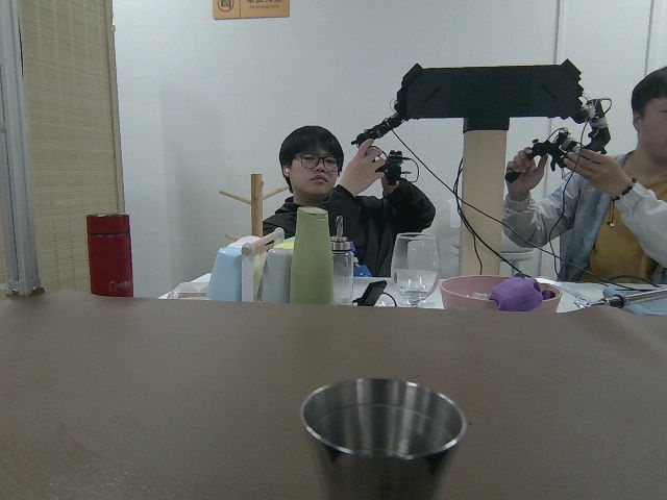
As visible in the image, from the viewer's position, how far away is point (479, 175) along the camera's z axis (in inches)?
47.41

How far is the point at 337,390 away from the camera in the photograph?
24.7 cm

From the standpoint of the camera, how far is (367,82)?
243.7 centimetres

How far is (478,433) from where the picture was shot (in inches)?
13.81

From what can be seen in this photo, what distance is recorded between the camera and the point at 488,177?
1.20m

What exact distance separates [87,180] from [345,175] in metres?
0.94

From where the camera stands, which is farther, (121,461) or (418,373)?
(418,373)

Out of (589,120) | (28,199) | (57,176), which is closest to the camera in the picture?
(28,199)

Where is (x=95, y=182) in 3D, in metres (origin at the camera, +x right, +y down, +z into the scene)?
(-0.852, -0.250, 1.729)

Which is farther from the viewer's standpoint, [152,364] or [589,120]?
[589,120]

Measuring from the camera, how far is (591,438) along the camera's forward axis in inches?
13.55

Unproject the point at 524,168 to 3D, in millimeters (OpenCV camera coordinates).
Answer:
(538, -239, 1369)

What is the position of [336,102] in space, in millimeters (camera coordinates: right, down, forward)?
(10, -765, 2467)

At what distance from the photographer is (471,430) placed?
35.5 cm

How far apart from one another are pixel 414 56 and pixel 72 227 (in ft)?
5.68

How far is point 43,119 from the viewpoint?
1.50 m

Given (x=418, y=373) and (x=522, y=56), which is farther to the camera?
(x=522, y=56)

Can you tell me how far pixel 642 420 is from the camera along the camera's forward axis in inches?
14.44

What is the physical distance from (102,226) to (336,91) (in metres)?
1.91

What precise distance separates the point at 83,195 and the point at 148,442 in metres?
1.56

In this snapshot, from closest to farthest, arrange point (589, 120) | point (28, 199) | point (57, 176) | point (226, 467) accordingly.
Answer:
point (226, 467)
point (28, 199)
point (589, 120)
point (57, 176)

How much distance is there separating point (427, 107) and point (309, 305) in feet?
2.37

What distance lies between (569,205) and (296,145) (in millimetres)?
928
